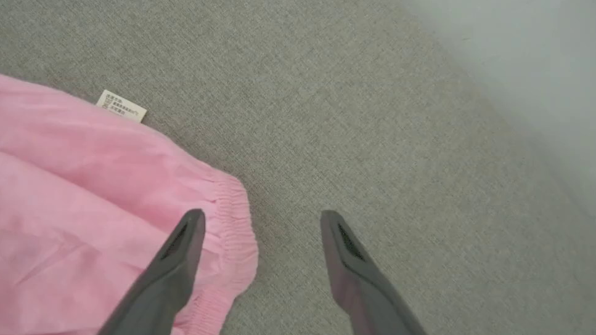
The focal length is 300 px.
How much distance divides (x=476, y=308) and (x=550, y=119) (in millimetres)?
245

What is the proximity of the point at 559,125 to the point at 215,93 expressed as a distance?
36.7 cm

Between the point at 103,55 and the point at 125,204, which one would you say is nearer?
the point at 125,204

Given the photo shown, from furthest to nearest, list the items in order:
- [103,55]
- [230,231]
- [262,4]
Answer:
[262,4] > [103,55] > [230,231]

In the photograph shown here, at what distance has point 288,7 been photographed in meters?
0.22

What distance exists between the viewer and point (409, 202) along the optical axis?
0.717ft

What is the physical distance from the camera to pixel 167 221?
0.14 metres

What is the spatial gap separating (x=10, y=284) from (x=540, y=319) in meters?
0.35

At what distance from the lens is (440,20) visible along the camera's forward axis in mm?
353

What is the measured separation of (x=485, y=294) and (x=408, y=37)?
200mm

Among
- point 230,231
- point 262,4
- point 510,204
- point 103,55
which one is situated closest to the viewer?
point 230,231

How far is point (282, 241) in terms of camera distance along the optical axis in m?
0.18

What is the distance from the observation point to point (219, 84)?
18.9 centimetres

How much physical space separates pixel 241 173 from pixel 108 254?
84 mm

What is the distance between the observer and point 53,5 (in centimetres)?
16.6

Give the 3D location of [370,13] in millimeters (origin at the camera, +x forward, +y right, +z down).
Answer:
(242, 54, -117)

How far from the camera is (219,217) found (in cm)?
14.3

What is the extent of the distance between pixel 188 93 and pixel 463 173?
0.672 feet

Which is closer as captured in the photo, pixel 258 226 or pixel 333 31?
pixel 258 226

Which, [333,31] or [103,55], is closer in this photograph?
[103,55]

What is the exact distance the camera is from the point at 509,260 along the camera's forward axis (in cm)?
24.1

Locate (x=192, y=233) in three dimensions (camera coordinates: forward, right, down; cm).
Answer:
(8.8, -3.2, 2.0)

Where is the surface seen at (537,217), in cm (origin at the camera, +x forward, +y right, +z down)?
(26.0, 19.2, 4.0)
